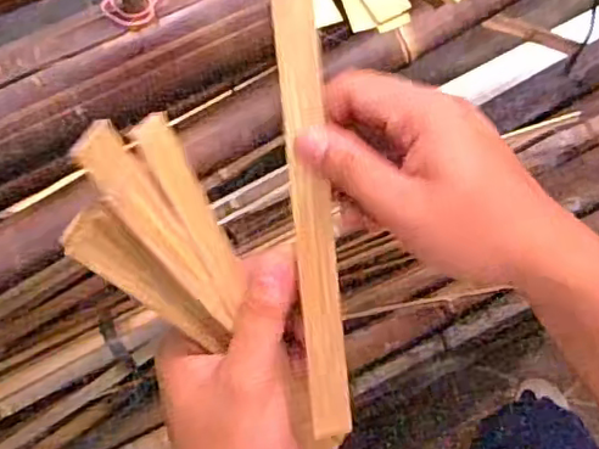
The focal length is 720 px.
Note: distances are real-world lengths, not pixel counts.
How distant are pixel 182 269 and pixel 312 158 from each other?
7.9cm

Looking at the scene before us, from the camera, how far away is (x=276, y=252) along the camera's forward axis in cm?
36.2

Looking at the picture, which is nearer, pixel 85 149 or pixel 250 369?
pixel 85 149

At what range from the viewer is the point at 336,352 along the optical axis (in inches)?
14.54

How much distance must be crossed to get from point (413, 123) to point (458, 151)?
26mm

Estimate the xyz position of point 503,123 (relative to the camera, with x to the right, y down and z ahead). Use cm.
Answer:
(36.7, -18.2, 125.4)

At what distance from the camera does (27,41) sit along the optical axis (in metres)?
0.405

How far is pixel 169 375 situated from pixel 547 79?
40.60 inches

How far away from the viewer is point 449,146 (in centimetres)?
31.4

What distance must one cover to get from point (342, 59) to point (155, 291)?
46.7 centimetres

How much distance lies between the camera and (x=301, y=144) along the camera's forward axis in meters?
0.343

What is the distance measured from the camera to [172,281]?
0.327m

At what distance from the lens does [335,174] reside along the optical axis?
341 millimetres

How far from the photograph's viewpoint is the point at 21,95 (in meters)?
0.397

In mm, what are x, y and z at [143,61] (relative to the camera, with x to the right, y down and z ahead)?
(-87, -93, 408)

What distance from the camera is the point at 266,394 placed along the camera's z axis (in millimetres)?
347

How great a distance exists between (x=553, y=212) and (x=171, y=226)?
0.577 feet

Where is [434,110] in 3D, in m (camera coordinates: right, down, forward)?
(0.061, -0.052, 0.317)

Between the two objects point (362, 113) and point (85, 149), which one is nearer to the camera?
point (85, 149)

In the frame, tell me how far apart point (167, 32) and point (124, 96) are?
1.74 inches

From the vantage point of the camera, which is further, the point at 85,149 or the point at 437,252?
the point at 437,252
